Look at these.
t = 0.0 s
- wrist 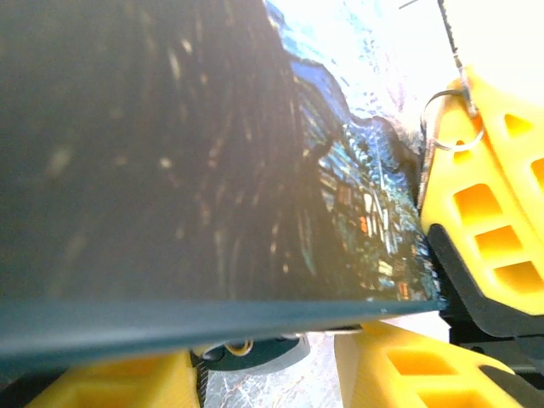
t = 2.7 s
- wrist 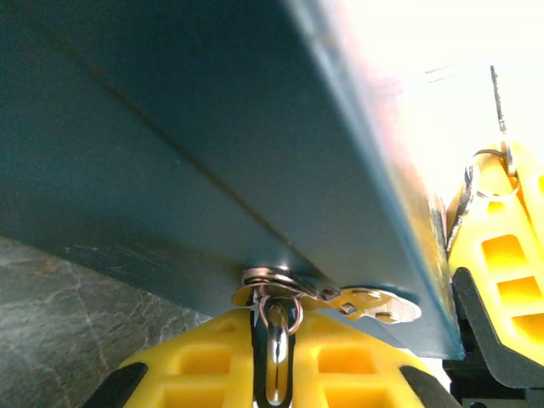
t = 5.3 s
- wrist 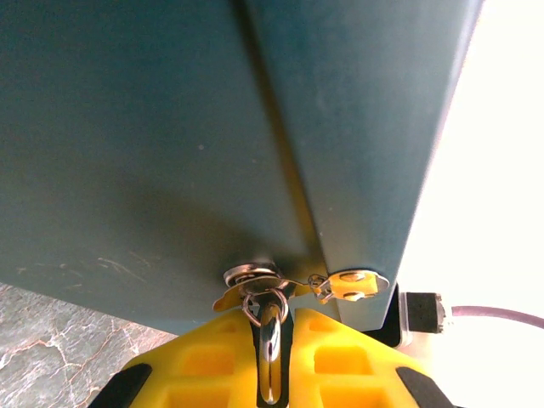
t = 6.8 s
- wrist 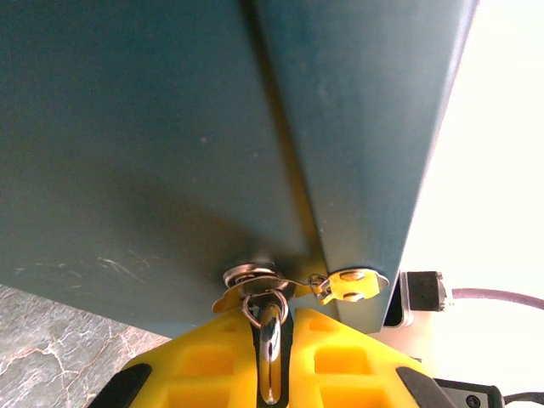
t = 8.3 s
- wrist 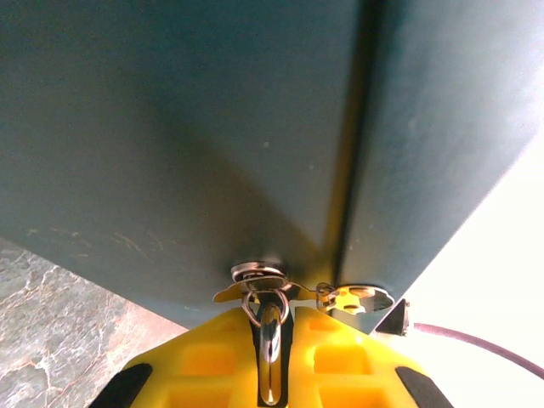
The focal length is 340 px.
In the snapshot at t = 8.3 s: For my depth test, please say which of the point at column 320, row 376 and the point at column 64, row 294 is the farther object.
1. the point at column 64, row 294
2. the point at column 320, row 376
1
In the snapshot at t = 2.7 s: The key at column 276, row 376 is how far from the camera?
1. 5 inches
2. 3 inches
2
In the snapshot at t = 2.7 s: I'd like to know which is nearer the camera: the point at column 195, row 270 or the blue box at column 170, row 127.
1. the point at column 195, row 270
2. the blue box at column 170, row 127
2
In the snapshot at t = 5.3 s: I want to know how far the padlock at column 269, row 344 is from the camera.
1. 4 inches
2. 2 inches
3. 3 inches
3
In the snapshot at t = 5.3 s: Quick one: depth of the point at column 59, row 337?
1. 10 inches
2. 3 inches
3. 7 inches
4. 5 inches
4
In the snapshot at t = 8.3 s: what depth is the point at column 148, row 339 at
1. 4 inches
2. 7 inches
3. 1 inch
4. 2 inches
2
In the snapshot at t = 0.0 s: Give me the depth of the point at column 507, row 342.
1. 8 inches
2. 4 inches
2
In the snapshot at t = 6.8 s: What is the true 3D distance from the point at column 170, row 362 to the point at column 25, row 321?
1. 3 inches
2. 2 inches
1
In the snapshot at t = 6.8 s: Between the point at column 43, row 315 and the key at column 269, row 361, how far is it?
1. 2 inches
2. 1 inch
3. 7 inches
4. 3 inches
4
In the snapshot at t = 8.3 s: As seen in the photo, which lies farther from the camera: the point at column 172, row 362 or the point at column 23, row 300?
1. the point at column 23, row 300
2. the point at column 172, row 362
1
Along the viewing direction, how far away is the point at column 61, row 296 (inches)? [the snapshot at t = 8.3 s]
4 inches
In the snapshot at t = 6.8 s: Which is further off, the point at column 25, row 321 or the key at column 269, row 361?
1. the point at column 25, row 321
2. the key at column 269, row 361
1
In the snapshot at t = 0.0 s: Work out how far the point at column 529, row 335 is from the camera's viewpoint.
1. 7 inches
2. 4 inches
2
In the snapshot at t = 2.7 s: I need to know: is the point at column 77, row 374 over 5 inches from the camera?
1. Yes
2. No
2
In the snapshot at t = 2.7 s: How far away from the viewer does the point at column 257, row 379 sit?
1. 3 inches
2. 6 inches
1
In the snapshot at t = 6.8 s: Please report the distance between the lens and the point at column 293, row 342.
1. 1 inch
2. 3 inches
2
